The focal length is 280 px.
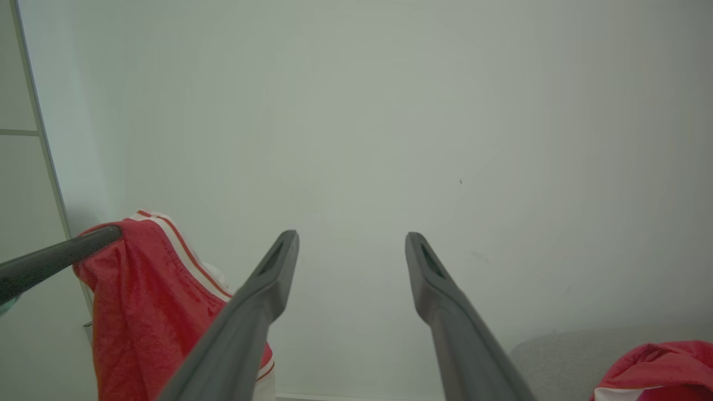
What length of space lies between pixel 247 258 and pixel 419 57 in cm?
62.8

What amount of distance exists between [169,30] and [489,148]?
80.2 centimetres

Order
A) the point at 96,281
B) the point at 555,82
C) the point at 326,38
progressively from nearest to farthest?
the point at 96,281, the point at 555,82, the point at 326,38

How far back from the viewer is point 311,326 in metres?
0.720

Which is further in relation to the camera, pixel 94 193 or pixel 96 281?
pixel 94 193

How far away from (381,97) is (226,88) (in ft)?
1.236

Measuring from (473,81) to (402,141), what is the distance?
0.169 metres

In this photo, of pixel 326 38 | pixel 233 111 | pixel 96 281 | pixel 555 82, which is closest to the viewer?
pixel 96 281

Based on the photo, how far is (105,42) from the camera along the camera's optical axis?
2.302 feet

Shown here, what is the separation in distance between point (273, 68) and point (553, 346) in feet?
2.459

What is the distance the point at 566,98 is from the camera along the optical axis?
1.531ft

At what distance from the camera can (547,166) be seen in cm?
49.7

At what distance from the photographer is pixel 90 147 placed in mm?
809

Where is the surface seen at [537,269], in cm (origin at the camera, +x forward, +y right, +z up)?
(54.0, 37.4, -9.8)

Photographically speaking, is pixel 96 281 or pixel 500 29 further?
pixel 500 29

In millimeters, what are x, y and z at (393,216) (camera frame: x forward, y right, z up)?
(600, 86, 12)

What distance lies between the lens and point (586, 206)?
0.493m

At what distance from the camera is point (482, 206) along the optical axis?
0.545m

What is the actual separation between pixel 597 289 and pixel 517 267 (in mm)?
157

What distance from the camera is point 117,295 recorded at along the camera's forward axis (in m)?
0.197

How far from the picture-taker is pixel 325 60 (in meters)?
0.570

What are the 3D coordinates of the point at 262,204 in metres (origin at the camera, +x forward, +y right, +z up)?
(0.686, -0.234, 0.045)

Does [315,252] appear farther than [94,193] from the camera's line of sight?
No
